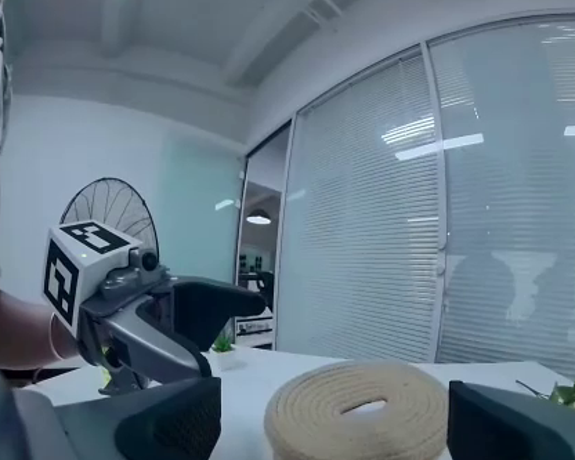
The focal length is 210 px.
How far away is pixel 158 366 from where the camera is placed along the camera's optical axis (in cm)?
9.9

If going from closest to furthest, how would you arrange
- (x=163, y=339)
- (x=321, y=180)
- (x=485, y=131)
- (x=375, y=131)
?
(x=163, y=339), (x=485, y=131), (x=375, y=131), (x=321, y=180)

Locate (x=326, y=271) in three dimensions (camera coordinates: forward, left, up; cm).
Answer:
(114.1, -21.8, -23.0)

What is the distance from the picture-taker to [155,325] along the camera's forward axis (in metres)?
0.123

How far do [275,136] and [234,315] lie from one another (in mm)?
2097

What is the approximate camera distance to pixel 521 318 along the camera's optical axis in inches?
14.40

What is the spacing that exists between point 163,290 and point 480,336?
2.851 feet

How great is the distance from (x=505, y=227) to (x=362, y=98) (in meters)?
1.092

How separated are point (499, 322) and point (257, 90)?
10.747 feet

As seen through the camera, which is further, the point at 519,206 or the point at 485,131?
the point at 485,131

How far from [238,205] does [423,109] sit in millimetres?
1947

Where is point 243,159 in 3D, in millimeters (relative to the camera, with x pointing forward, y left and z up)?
(2494, 512, 821)

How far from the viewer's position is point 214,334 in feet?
0.704

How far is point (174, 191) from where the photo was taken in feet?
6.581

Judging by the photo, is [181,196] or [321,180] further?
[181,196]

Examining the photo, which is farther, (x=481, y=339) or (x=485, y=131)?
(x=485, y=131)

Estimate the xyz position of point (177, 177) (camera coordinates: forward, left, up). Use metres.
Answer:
(2.037, 1.071, 0.535)

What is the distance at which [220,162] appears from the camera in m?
2.316

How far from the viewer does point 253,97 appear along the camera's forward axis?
269.6 cm

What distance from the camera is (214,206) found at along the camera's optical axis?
2216mm

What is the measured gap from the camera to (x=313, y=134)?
4.986 ft

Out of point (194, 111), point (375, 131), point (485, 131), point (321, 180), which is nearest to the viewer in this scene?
point (485, 131)

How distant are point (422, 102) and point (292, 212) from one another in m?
1.029
